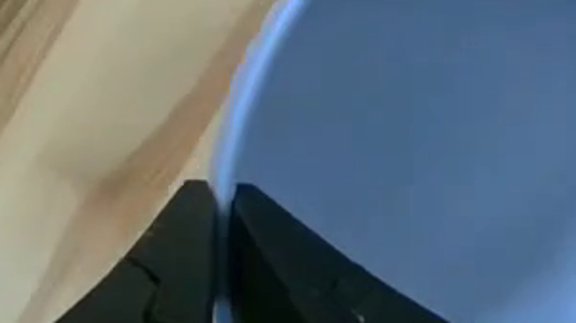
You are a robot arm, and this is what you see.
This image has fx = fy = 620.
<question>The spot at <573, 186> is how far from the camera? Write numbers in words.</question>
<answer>one hundred sixty-five millimetres</answer>
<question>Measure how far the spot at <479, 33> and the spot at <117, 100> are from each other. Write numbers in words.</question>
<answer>one hundred sixteen millimetres</answer>
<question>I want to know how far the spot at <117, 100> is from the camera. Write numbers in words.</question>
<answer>two hundred two millimetres</answer>
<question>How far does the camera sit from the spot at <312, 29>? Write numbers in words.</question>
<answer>one hundred fifteen millimetres</answer>
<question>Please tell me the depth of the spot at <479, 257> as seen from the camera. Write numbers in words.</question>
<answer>one hundred fifty-nine millimetres</answer>
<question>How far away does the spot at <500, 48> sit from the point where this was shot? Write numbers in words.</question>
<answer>one hundred forty-four millimetres</answer>
